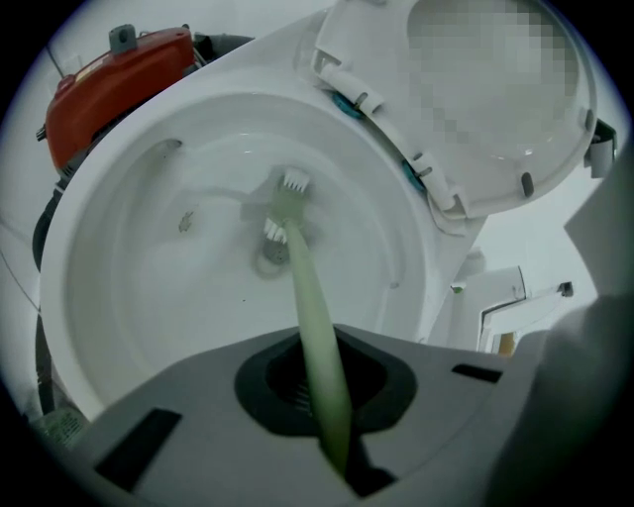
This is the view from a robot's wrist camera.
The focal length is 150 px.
Relative to the camera, the point at <254, 260> sits at a depth of 9.2 inches.
Of the point at <318, 302> and the point at <424, 223>, the one sitting further away is the point at <424, 223>.
The point at <234, 233> has a depth from the camera of 7.9 inches.
From the look of it, the point at <421, 233> is 7.1 inches from the camera.
In this image, the depth of the point at <325, 158> is roughly 8.0 inches.
The camera sees the point at <414, 321> at a depth of 5.9 inches.
